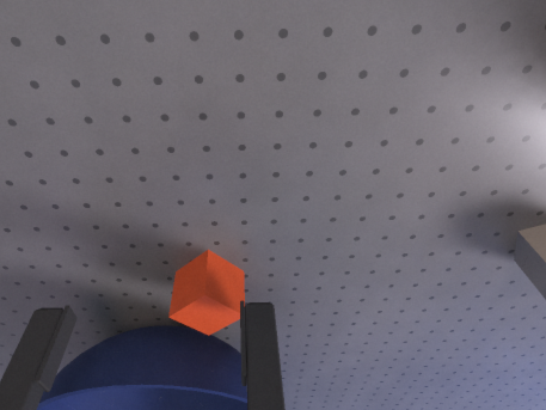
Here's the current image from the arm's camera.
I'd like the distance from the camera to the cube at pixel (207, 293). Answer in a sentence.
Along the camera's viewing axis, the cube at pixel (207, 293) is 13.2 centimeters out.
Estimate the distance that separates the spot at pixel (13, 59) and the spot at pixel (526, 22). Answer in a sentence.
In the real scene, the spot at pixel (13, 59) and the spot at pixel (526, 22) are separated by 14.1 centimeters, point to point.
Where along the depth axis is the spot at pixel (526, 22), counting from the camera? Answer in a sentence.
The estimated depth of the spot at pixel (526, 22) from the camera is 9.4 centimeters.
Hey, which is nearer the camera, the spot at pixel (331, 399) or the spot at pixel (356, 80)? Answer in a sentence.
From the camera's viewpoint, the closer of the spot at pixel (331, 399) and the spot at pixel (356, 80) is the spot at pixel (356, 80).
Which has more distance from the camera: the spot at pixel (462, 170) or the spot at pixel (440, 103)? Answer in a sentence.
As for the spot at pixel (440, 103) and the spot at pixel (462, 170), the farther away is the spot at pixel (462, 170).
